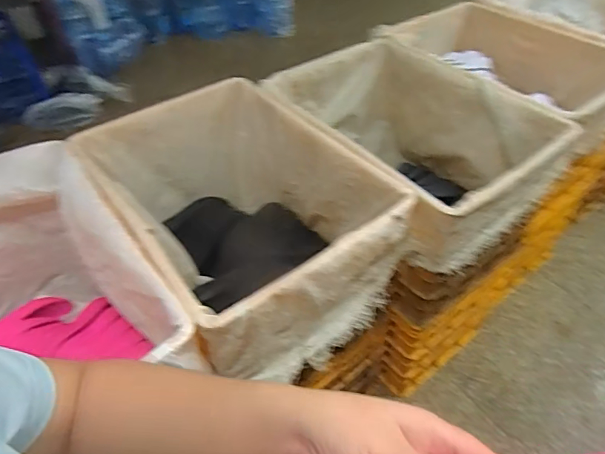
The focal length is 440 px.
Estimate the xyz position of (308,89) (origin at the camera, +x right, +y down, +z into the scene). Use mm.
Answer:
(19, -391, 1256)

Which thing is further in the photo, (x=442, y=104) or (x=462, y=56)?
(x=462, y=56)

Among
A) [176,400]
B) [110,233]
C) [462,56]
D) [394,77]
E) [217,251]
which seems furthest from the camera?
[462,56]

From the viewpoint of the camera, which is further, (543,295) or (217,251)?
(543,295)

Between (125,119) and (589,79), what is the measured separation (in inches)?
54.55

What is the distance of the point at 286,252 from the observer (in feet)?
3.814

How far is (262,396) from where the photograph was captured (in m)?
0.295

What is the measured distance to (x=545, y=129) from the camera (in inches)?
41.67

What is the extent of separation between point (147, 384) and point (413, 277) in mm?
782

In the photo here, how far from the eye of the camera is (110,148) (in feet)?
3.507

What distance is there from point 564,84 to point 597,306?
2.734 ft

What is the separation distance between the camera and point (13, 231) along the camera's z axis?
1.034 meters

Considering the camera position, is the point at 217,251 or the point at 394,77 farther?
the point at 394,77

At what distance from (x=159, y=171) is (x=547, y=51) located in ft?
4.197

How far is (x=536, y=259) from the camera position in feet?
5.193

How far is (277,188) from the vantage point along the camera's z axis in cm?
125.9

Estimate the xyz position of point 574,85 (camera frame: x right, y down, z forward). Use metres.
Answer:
(0.887, -0.460, 1.399)

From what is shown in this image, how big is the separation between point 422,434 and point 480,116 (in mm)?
1063

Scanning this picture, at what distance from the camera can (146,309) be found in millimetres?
785

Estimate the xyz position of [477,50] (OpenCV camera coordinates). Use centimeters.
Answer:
(61.6, -62.1, 152.5)

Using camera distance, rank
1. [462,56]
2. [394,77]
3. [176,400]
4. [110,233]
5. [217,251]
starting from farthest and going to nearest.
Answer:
[462,56], [394,77], [217,251], [110,233], [176,400]

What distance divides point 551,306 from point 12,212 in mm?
1755

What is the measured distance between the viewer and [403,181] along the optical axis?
858 mm
